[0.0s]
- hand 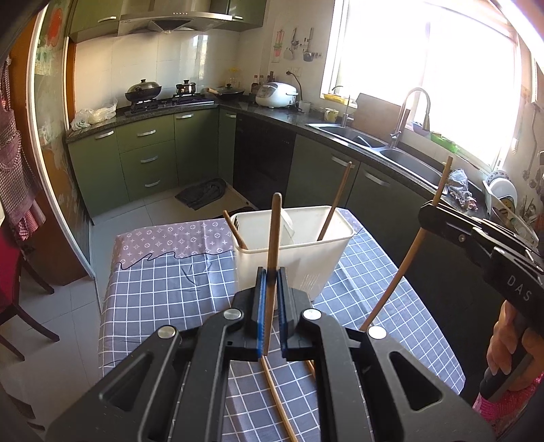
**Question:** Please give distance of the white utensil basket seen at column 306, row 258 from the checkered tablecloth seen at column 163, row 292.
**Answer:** The distance is about 25 centimeters.

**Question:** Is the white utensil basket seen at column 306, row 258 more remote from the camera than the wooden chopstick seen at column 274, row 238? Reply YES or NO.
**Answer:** YES

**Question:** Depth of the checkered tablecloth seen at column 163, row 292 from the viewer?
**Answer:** About 31 centimeters.

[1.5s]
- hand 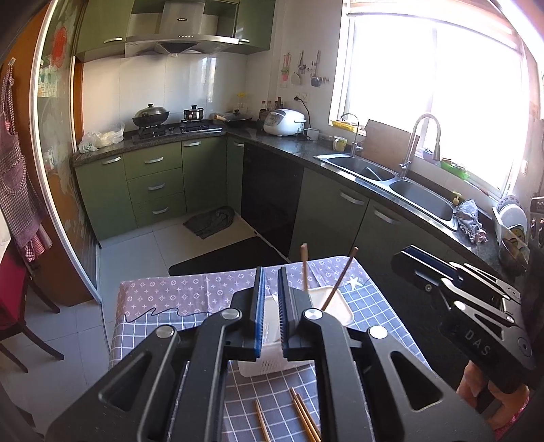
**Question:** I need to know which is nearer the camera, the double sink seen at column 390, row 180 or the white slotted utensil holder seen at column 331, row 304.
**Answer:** The white slotted utensil holder, I think.

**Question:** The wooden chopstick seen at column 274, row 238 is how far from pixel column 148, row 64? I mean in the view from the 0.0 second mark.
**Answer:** That's roughly 216 centimeters.

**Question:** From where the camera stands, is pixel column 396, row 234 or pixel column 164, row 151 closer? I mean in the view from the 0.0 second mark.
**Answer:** Looks like pixel column 396, row 234.

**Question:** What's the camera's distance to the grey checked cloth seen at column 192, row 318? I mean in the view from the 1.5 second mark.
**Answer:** Depth: 36 centimeters.

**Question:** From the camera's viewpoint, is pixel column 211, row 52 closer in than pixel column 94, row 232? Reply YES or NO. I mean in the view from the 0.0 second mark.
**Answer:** NO

